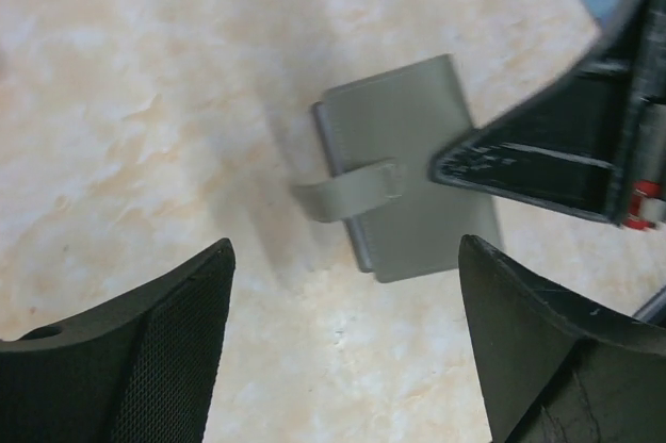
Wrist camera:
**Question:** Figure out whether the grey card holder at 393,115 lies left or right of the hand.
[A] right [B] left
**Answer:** A

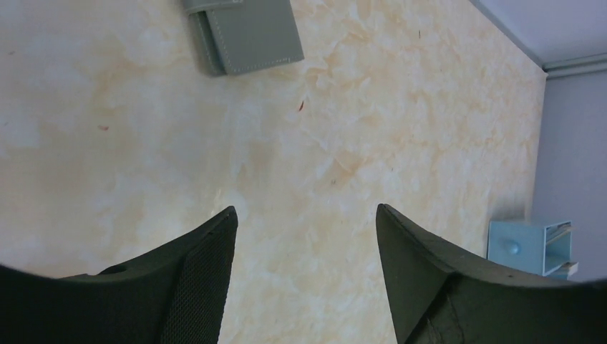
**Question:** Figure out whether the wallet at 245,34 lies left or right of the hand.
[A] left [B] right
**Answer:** A

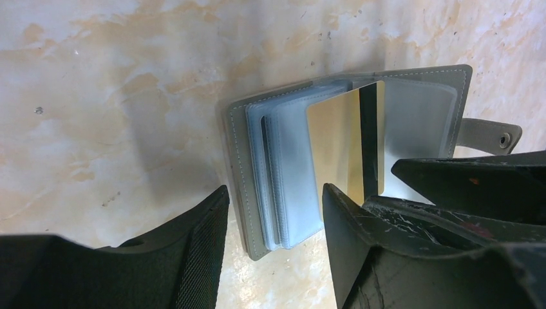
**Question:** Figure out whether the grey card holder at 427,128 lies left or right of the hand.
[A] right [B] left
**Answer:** A

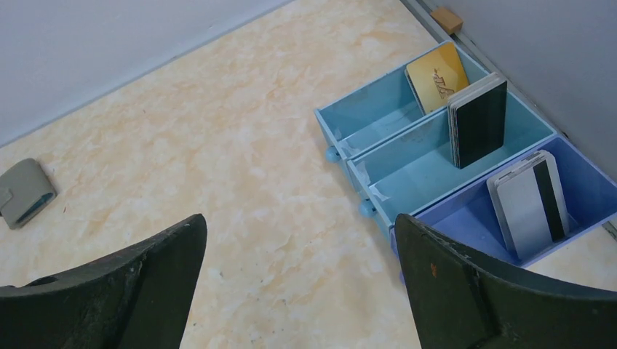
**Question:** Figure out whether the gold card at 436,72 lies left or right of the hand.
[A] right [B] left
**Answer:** A

